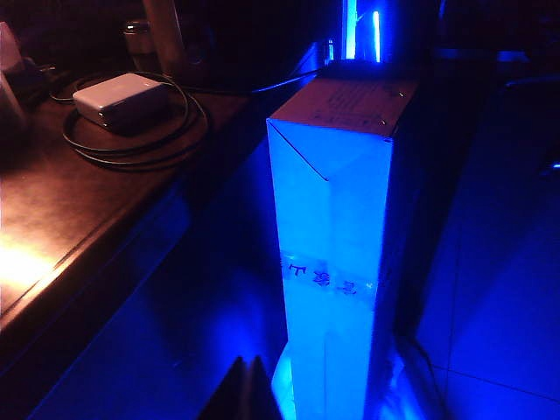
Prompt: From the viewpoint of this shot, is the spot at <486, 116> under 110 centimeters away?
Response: No.

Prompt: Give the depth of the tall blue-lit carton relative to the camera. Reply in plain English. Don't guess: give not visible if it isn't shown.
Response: Roughly 38.3 centimeters.

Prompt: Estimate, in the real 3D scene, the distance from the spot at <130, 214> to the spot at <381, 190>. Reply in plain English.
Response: Roughly 20.8 centimeters in a straight line.

